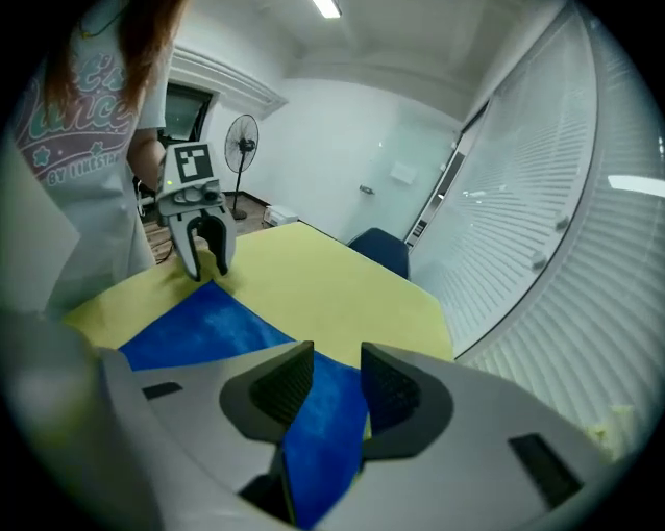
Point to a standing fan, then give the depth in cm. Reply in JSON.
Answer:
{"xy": [240, 135], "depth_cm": 162.6}

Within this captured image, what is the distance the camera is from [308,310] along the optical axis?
0.257m

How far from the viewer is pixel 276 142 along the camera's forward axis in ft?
7.260

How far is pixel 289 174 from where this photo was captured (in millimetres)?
2344

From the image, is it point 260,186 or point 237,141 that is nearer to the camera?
point 237,141

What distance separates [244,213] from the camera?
7.101ft

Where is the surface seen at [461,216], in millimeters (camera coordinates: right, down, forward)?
(635, -247, 627)

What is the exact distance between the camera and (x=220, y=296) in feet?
0.698

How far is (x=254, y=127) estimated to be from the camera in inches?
65.19

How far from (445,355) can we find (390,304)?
0.170 meters

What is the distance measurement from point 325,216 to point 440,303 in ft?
7.053

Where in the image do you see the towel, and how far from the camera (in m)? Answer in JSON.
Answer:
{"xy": [206, 326], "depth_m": 0.167}

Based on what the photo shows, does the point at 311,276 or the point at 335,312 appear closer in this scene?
the point at 335,312

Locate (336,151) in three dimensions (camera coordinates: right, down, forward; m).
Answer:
(0.044, -1.626, 1.955)

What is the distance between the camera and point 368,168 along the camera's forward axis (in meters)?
1.885

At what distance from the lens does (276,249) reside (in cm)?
37.3

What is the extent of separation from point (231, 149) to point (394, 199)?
7.863 ft

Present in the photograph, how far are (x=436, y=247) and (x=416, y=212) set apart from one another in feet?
4.379
